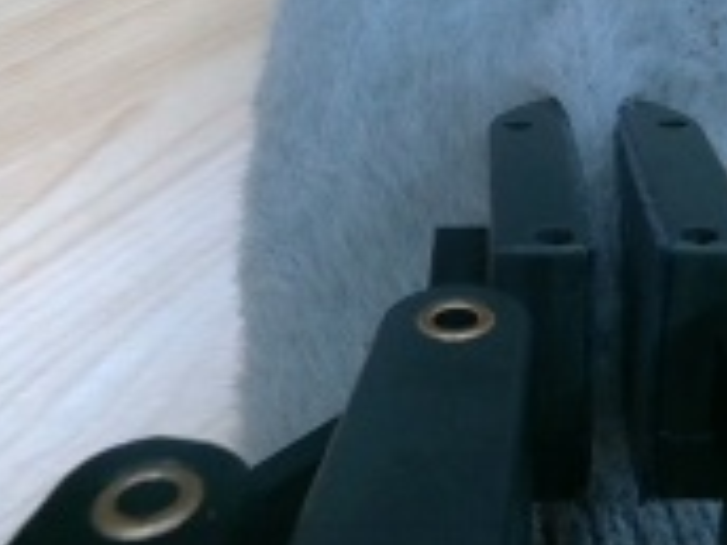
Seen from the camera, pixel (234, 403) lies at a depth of 21.1 centimeters.
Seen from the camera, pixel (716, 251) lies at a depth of 7.7 centimeters.
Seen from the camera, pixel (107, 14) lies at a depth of 26.1 centimeters.
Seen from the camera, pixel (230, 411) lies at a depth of 21.0 centimeters.
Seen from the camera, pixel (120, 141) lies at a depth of 24.2 centimeters.
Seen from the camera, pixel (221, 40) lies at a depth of 25.9 centimeters.
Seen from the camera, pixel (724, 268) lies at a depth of 7.7 centimeters.
